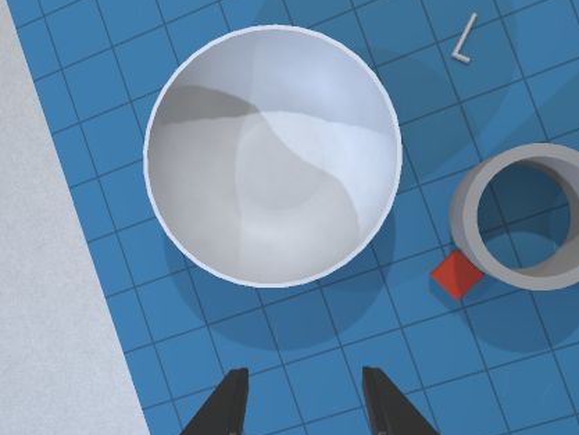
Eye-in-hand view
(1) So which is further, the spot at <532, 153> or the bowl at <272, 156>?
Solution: the bowl at <272, 156>
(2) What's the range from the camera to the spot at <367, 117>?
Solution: ~13.3 in
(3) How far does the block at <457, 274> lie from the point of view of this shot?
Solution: ~13.4 in
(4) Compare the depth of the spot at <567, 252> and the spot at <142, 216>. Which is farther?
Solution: the spot at <142, 216>
